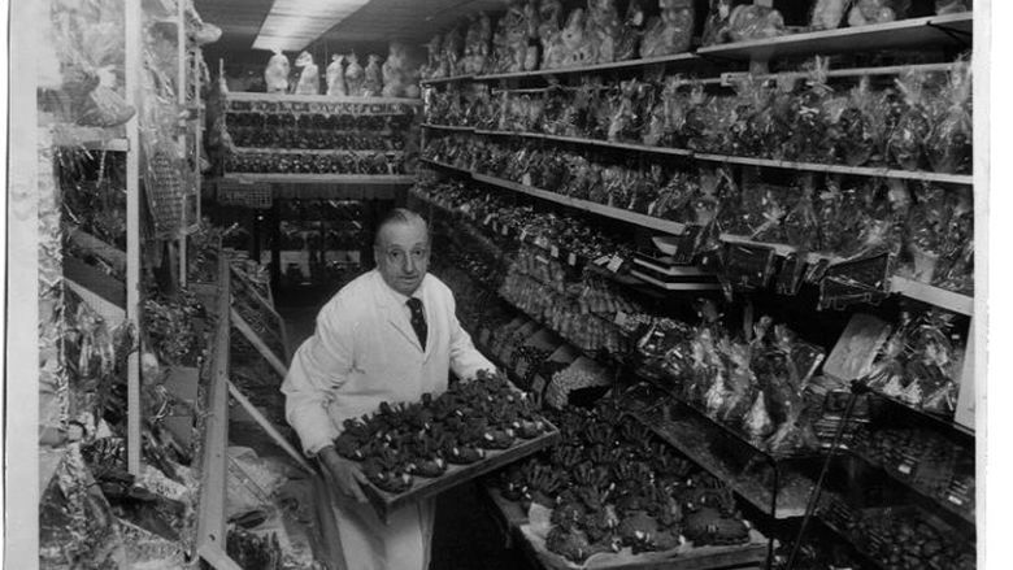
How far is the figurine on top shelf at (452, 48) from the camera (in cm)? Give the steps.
Endpoints: (453, 27), (450, 76)
Real size ≈ 35.0 cm
Size in pixels = √((453 − 450)² + (76 − 27)²) = 49 px
Focal length ≈ 960 px
Distance from the camera = focal length × real size ÷ size in pixels = 960 × 35.0 ÷ 49 = 685.7 cm
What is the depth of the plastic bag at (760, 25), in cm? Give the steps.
Endpoints: (727, 27), (783, 18)
Real size ≈ 17.9 cm
Size in pixels = √((783 − 727)² + (27 − 18)²) = 57 px
Distance from the camera = focal length × real size ÷ size in pixels = 960 × 17.9 ÷ 57 = 301.5 cm
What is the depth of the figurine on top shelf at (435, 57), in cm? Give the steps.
Endpoints: (438, 35), (432, 79)
Real size ≈ 33.7 cm
Size in pixels = √((438 − 432)² + (79 − 35)²) = 44 px
Distance from the camera = focal length × real size ÷ size in pixels = 960 × 33.7 ÷ 44 = 735.3 cm
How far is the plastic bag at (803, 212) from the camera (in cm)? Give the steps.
Endpoints: (802, 174), (807, 251)
Real size ≈ 21.7 cm
Size in pixels = √((807 − 802)² + (251 − 174)²) = 77 px
Distance from the camera = focal length × real size ÷ size in pixels = 960 × 21.7 ÷ 77 = 270.5 cm
